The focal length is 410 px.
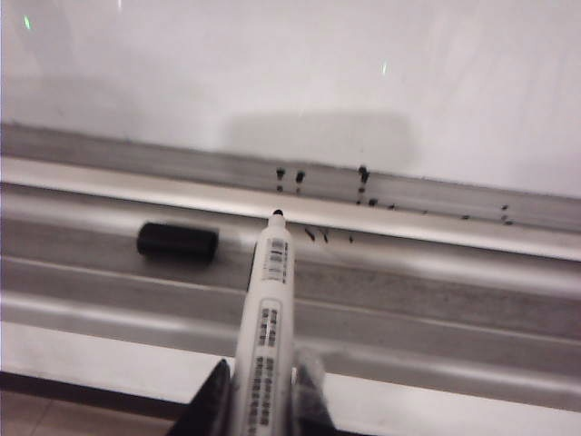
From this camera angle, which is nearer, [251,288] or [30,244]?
[251,288]

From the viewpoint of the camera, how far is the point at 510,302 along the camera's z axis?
175 mm

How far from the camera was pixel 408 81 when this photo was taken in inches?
5.95

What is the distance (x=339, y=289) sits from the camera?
0.175m

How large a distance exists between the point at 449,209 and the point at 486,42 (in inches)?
2.75

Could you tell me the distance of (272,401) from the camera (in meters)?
0.089

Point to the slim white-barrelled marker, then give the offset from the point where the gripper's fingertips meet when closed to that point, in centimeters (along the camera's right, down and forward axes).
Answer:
[265,341], offset (0.2, -1.3, -0.7)

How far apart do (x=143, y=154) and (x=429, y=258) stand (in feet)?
0.452

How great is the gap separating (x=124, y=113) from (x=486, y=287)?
173 mm

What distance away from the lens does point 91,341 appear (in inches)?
6.44

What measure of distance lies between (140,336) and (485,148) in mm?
153

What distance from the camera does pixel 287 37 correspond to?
147 millimetres

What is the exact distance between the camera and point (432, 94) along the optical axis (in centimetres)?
15.3

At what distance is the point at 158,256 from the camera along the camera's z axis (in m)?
0.182

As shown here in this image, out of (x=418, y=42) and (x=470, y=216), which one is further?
(x=470, y=216)

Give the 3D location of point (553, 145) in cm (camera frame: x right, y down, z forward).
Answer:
(9.9, -2.8, 15.9)

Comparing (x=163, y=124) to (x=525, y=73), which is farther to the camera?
(x=163, y=124)

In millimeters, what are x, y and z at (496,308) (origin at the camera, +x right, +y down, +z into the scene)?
(82, 37, 172)

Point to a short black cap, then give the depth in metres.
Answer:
(177, 242), 0.181 metres
